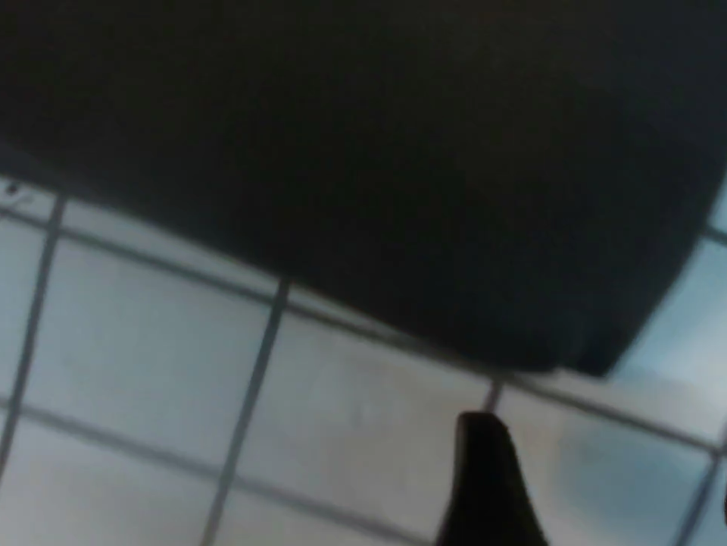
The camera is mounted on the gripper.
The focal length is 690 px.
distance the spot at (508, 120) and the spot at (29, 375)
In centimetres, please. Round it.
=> 11 centimetres
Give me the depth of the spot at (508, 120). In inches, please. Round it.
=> 5 inches
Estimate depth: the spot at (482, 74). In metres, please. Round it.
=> 0.13 metres
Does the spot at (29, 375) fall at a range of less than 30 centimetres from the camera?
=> yes
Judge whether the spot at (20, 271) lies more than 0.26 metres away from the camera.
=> no
